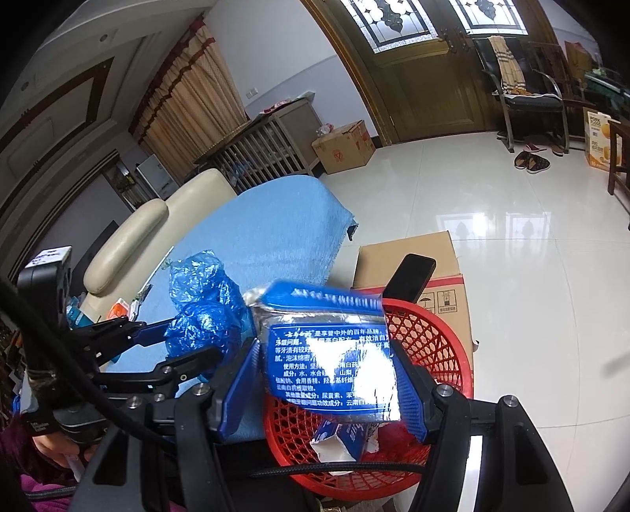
depth of the spot at pixel (120, 306)
Answer in centimetres. No need to be exact. approximately 61 cm
What distance separates the spot at pixel (431, 161) from the camera? Answer in centimetres. No need to be exact. approximately 165 cm
What's the z-distance of the spot at pixel (414, 217) from the camera? Answer in centimetres. No need to be exact. approximately 130 cm
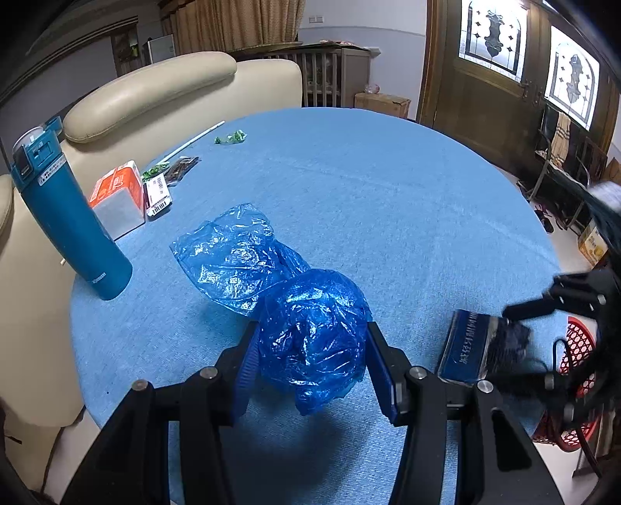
depth of the spot at pixel (255, 310)
Answer in centimetres. No need to be exact. approximately 11 cm
What distance separates the spot at pixel (337, 441) from the camera? Answer in centimetres. No need to be exact. approximately 14 cm
What's the z-distance of the spot at pixel (424, 429) from the camera? Answer in centimetres. No need to be exact. approximately 5 cm
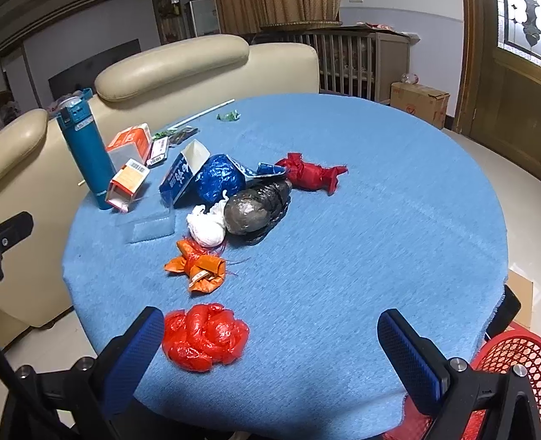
depth of the spot at pixel (232, 253)
Answer in centimetres. No need to be exact. approximately 30 cm
What distance separates the spot at pixel (421, 249) from the camera? Answer in centimetres. No need to be exact. approximately 27 cm
What's the z-distance of the spot at pixel (477, 265) from the camera? Answer in centimetres. No need to be exact. approximately 24 cm
